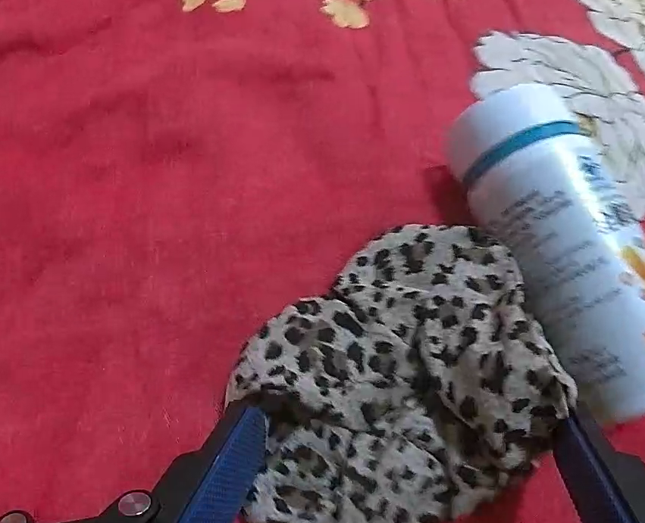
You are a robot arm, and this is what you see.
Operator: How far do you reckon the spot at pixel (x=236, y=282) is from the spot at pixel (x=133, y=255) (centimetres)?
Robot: 3.5 centimetres
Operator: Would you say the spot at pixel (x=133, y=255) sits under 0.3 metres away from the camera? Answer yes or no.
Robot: yes
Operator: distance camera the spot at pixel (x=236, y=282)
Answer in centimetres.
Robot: 13.9 centimetres
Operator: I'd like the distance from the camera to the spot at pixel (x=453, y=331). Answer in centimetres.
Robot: 11.8 centimetres
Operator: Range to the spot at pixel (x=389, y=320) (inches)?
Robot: 5.0 inches
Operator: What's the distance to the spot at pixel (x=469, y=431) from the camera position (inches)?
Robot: 4.5 inches
